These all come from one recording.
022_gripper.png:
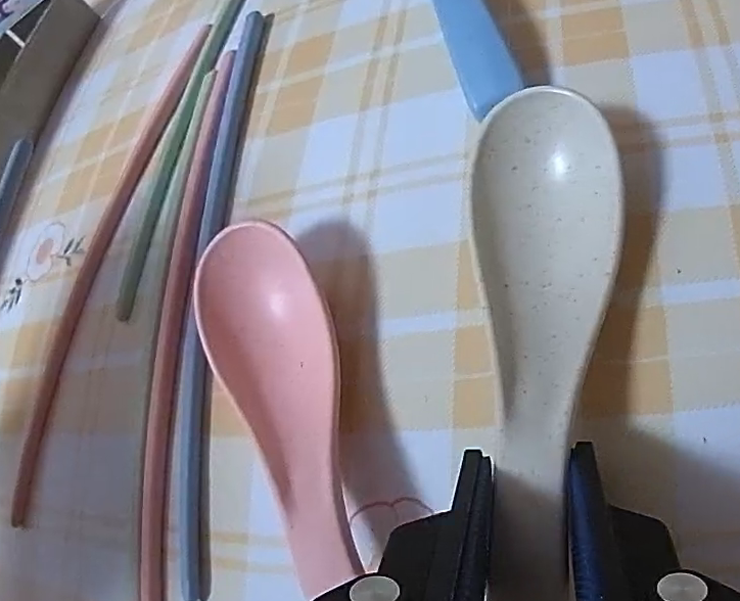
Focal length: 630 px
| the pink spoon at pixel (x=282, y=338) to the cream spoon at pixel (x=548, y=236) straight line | 7.1 centimeters |
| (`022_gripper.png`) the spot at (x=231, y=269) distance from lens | 16.9 centimeters |
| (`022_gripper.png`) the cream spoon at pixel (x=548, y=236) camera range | 13.3 centimeters |
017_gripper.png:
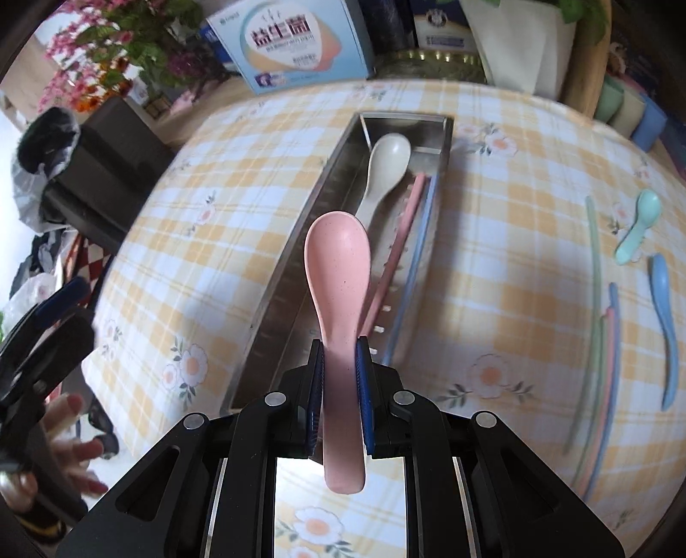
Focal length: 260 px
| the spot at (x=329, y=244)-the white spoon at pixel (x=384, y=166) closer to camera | The spot at (x=329, y=244) |
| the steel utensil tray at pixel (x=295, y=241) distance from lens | 18.1 centimeters |
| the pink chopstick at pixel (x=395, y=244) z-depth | 19.9 centimeters |
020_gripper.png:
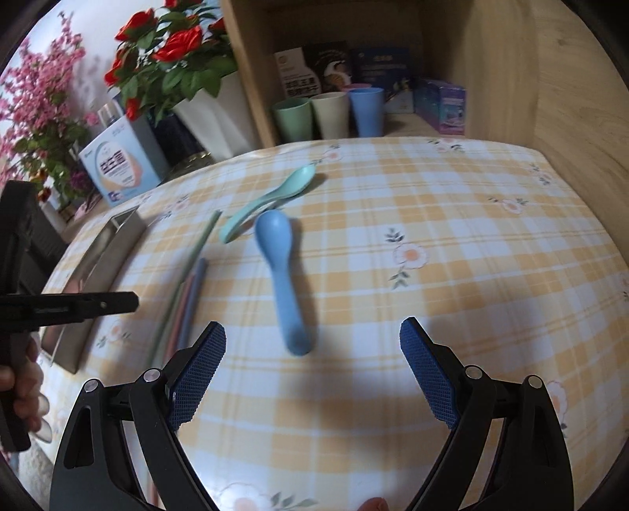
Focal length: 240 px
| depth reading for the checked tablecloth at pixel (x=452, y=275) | 17.5 centimeters |
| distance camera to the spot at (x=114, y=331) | 20.4 centimeters |
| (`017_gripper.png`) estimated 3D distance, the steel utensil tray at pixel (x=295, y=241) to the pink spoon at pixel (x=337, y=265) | 5.4 centimeters |
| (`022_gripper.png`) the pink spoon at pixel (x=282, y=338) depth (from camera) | 16.1 centimeters |
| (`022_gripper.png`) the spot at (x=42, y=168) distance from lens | 31.6 centimeters |
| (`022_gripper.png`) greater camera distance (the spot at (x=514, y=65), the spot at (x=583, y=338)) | The spot at (x=514, y=65) |
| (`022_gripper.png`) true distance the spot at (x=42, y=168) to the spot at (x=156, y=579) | 24.6 centimeters |
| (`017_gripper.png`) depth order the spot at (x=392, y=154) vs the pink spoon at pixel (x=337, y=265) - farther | The spot at (x=392, y=154) |
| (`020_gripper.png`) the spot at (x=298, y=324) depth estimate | 16.0 centimeters |
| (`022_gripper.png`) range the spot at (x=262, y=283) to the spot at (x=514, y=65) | 8.9 centimeters |
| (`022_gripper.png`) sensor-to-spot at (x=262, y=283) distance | 16.5 centimeters |
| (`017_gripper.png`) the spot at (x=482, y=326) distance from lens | 16.2 centimeters |
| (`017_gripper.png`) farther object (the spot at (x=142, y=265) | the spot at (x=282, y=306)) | The spot at (x=142, y=265) |
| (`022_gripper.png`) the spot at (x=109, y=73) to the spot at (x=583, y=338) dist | 31.3 centimeters |
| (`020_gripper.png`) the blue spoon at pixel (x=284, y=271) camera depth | 19.0 centimeters |
